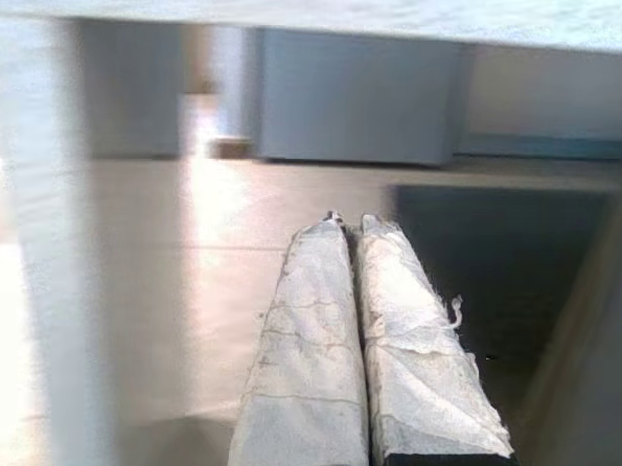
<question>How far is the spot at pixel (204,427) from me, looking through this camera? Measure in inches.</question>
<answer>I'd estimate 46.4 inches.</answer>
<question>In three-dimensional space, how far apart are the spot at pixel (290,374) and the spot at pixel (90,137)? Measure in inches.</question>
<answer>My estimate is 9.8 inches.</answer>
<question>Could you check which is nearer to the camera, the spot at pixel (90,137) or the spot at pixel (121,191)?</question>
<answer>Closer: the spot at pixel (90,137)</answer>
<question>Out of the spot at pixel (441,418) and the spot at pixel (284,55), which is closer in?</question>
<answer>The spot at pixel (441,418) is closest.</answer>
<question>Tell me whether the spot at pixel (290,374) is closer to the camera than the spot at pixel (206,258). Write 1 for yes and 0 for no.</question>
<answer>1</answer>
